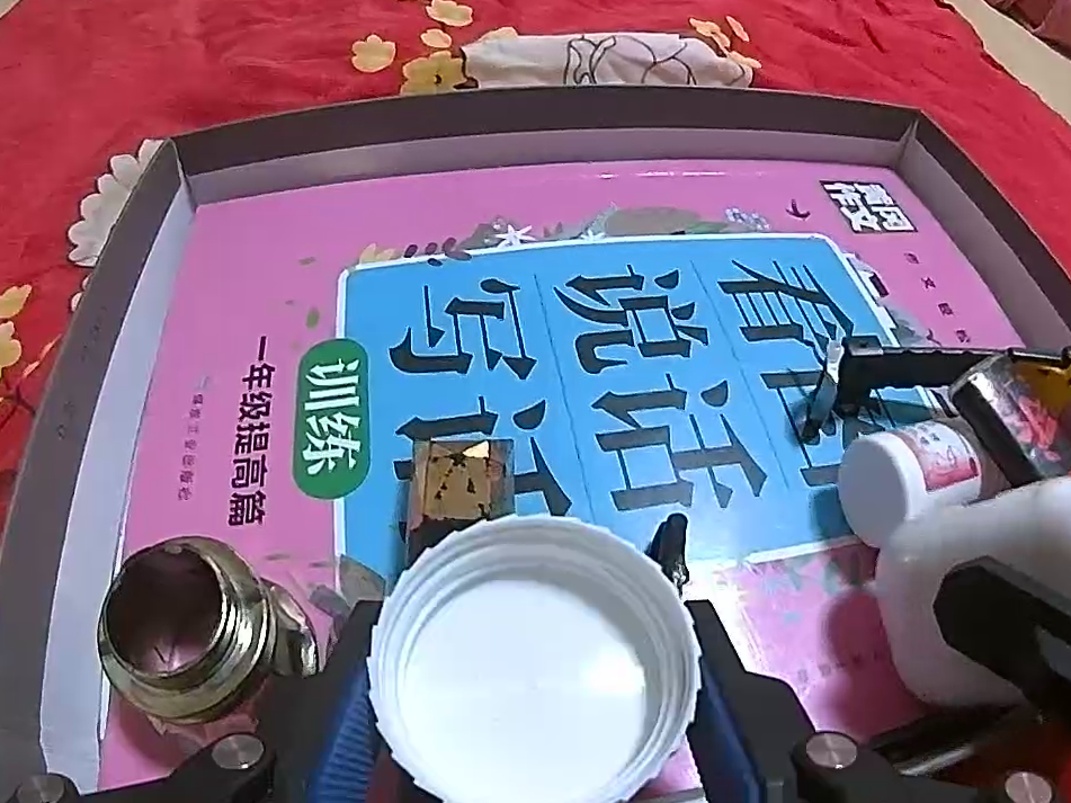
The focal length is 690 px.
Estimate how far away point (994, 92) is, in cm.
33.4
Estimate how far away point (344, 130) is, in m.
0.22
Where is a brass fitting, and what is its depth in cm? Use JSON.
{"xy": [185, 644], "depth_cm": 10.5}
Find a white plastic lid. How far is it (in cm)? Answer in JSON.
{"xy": [533, 671], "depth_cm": 10.4}
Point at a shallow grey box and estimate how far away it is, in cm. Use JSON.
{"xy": [545, 114], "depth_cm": 23.1}
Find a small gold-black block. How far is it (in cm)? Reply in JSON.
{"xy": [456, 485], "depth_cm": 13.8}
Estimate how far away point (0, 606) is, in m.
0.11
